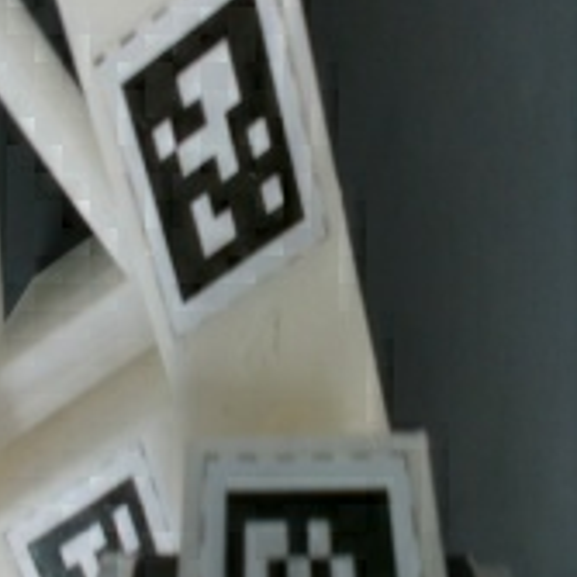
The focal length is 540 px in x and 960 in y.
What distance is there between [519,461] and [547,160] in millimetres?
63

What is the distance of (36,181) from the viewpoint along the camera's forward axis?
17.6 cm

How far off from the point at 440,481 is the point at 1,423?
0.15 meters

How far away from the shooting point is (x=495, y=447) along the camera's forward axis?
0.20 meters

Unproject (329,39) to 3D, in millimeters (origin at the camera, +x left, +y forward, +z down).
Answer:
(-13, 172, -44)

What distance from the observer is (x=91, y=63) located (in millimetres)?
90

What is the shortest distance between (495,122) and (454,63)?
0.059 ft

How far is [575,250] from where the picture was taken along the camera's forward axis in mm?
190

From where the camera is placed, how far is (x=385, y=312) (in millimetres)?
191

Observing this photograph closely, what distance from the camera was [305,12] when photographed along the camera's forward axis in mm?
170

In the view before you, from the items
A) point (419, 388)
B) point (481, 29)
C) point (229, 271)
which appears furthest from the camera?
point (419, 388)

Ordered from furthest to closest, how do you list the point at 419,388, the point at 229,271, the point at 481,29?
the point at 419,388 > the point at 481,29 > the point at 229,271

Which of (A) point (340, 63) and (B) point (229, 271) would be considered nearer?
(B) point (229, 271)

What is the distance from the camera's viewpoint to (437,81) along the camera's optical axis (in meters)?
0.18

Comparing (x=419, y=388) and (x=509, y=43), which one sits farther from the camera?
(x=419, y=388)

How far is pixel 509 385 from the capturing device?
19.9 centimetres

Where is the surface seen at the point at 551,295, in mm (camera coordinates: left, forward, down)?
(-90, 193, 1)

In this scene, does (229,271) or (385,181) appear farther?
(385,181)

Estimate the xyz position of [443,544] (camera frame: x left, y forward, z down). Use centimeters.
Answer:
(-5.9, 21.2, 5.5)

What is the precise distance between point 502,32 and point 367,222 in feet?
0.17

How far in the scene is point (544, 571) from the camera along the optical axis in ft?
0.71

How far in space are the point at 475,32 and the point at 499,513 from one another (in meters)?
0.10
